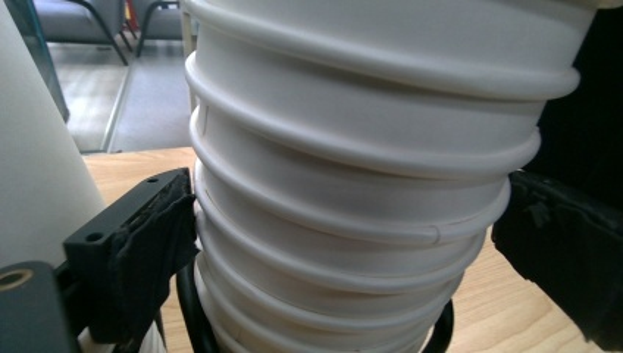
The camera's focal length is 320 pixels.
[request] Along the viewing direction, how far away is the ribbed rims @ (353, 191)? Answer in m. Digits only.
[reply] 0.051
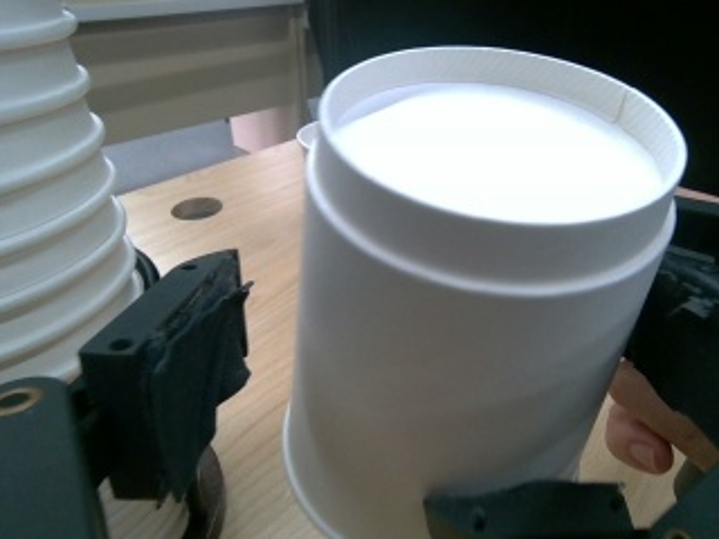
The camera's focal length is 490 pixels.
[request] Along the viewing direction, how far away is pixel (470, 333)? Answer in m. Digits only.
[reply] 0.074
